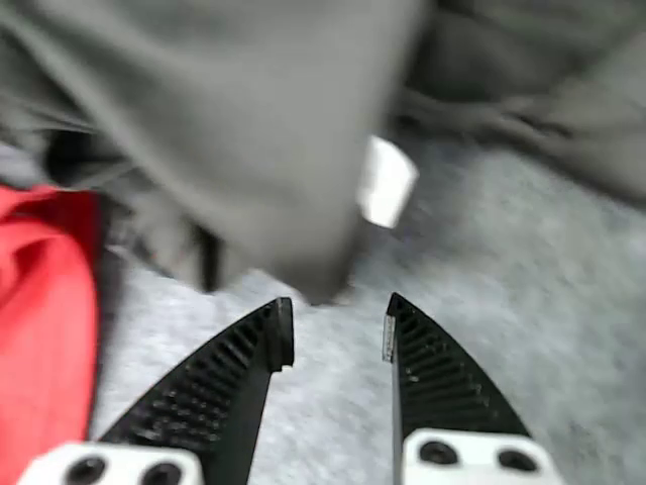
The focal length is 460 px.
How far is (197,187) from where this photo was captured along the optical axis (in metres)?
0.154

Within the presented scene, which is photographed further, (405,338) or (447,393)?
(405,338)

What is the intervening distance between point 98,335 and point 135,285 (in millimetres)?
24

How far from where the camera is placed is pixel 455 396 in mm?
89

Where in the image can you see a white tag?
(386, 182)

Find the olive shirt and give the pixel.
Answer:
(233,132)

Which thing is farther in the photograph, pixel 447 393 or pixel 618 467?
pixel 618 467

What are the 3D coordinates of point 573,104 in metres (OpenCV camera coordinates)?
(0.084, -0.042, 0.147)

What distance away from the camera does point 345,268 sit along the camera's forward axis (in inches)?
6.19

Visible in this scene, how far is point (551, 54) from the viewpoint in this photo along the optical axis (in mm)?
147

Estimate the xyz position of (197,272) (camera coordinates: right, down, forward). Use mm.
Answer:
(-40, 13, 163)

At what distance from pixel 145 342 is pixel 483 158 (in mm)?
135

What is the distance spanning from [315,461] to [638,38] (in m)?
0.176

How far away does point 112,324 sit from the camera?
170 millimetres

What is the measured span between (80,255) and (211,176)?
2.10 inches

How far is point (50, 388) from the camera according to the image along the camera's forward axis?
0.531 feet

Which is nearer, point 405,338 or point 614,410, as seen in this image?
point 405,338

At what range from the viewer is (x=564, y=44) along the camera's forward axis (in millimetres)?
146

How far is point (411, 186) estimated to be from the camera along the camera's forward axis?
155 mm
